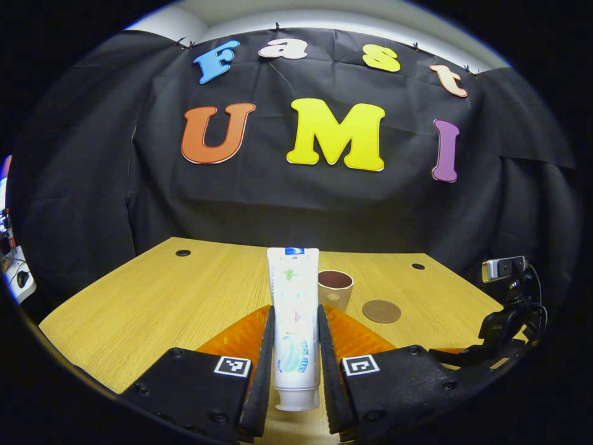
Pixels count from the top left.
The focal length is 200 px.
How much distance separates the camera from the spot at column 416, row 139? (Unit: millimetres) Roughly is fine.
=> Around 582 millimeters
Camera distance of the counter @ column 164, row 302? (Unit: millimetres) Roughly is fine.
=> Around 296 millimeters
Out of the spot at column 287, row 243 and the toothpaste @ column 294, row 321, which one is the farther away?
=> The spot at column 287, row 243
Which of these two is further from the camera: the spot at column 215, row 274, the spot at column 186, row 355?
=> The spot at column 215, row 274
